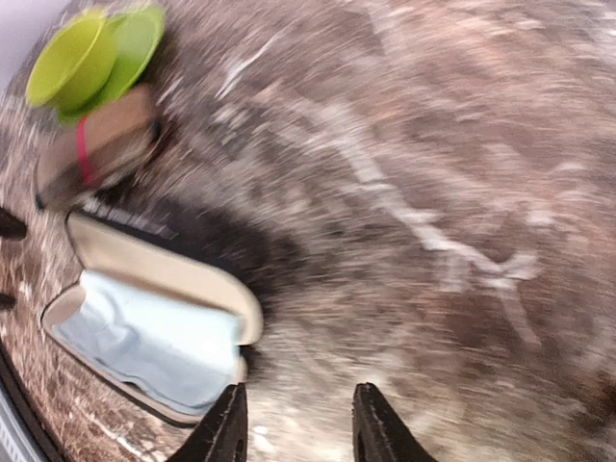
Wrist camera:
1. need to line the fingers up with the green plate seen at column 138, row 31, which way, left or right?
left
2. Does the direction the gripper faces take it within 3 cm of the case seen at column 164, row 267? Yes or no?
no
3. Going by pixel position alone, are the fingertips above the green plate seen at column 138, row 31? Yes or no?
no
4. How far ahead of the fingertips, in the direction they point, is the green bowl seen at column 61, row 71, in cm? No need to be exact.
25
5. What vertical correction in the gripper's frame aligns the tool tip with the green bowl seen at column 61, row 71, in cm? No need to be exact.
up by 13
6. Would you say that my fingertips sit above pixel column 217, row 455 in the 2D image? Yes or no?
yes
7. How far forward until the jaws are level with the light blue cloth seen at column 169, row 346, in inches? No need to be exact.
3
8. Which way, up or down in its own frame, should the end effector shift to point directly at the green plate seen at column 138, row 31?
up
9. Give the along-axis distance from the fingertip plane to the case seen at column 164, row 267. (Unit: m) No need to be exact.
0.09
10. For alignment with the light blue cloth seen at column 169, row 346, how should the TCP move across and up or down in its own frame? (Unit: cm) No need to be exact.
left by 8 and down by 6
